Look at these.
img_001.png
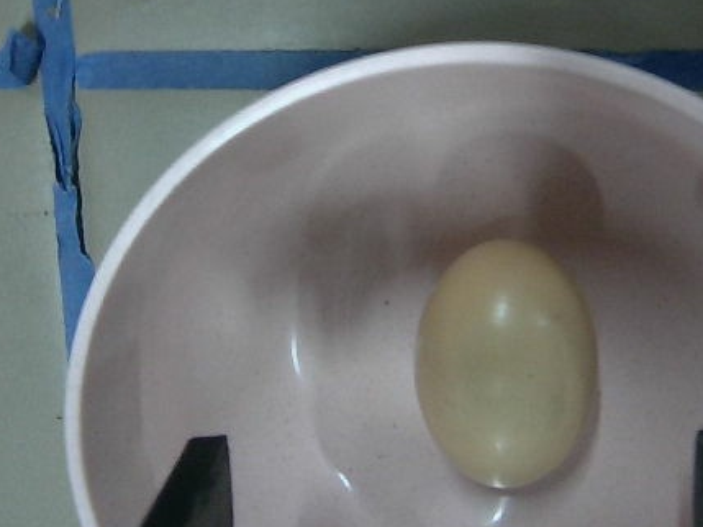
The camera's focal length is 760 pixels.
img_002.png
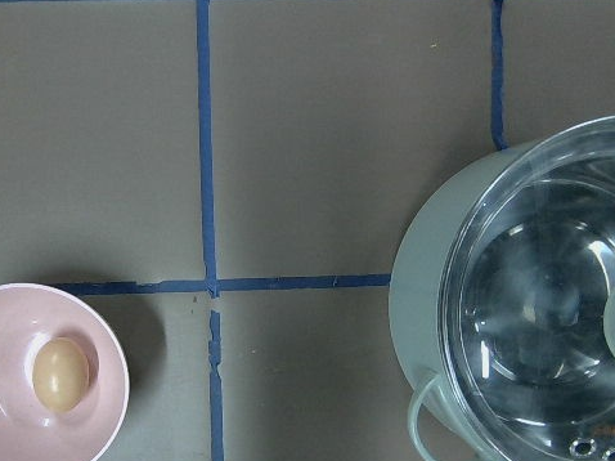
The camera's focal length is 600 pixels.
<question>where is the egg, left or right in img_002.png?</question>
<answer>left</answer>
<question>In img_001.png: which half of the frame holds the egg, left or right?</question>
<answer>right</answer>
